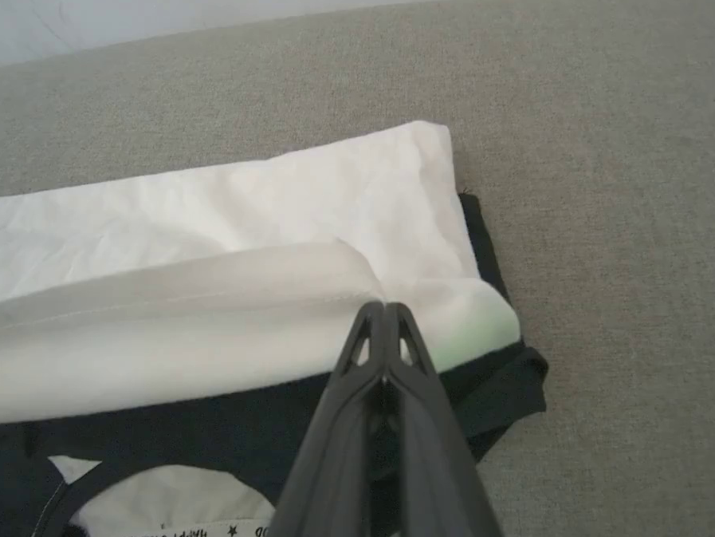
Input: What is the depth value of the spot at pixel [532, 357] in cm? No need to be exact. Answer in JSON.
Output: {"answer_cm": 17}
Input: What is the depth value of the spot at pixel [692, 521] in cm? No need to be exact. Answer in JSON.
Output: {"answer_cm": 15}
Input: What is the depth value of the spot at pixel [82, 499] in cm? No need to be exact. Answer in JSON.
Output: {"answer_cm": 20}
Input: What is the depth value of the spot at pixel [17, 214] in cm? No need to be exact. Answer in JSON.
Output: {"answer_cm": 26}
